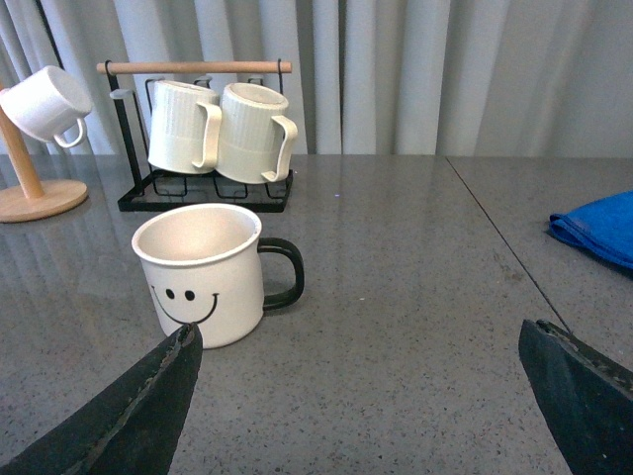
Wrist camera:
Question: Camera distance of pixel (411, 440), in centimetres? No need to be exact. Leave out the unit.
Answer: 24

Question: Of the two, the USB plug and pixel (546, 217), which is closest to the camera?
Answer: No USB plug visible.

Question: What's the z-distance of the blue cloth from the camera, in centimetres? No need to be exact. Leave out the unit.
Answer: 42

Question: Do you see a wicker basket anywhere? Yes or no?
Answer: No.

